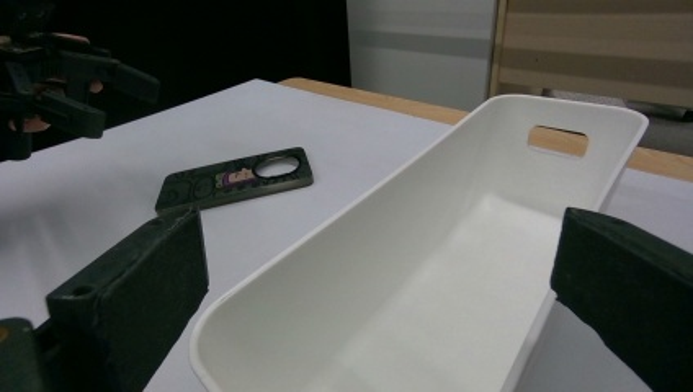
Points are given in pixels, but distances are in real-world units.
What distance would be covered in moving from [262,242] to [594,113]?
10.60 inches

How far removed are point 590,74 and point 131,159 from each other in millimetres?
1439

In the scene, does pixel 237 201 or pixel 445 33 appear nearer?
pixel 237 201

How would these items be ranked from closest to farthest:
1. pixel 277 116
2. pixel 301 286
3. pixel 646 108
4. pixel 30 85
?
pixel 301 286 → pixel 30 85 → pixel 277 116 → pixel 646 108

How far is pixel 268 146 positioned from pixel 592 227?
43.2 cm

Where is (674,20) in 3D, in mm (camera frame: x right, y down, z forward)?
(971, -519, 1049)

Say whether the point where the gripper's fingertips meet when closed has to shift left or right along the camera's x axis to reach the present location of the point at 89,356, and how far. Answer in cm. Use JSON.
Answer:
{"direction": "left", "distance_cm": 4.9}

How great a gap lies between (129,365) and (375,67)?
1.907 meters

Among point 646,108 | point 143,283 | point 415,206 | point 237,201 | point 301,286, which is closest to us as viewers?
point 143,283

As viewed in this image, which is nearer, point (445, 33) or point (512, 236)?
point (512, 236)

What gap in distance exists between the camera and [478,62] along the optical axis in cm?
148.2

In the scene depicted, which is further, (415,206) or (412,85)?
(412,85)

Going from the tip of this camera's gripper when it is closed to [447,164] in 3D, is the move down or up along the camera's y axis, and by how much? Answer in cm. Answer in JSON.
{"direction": "up", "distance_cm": 2.8}

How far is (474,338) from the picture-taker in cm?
21.0

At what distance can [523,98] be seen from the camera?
266 mm

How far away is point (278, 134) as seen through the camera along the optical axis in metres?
0.500

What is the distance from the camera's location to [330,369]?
19.9 centimetres

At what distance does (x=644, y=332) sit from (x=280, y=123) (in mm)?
515

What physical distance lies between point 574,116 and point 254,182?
0.947ft

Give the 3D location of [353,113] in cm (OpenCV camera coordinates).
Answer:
(1.2, -12.4, 53.5)

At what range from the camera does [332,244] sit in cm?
17.4

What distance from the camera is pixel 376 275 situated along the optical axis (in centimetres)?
21.5

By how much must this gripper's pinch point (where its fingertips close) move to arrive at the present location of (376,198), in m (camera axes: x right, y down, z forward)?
(0.008, -0.005, 0.078)

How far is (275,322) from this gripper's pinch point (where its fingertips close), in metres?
0.080

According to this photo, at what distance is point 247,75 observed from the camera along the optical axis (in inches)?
53.30

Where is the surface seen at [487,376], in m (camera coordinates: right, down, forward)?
(0.077, 0.098, 0.190)

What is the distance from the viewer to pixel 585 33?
120.4 cm
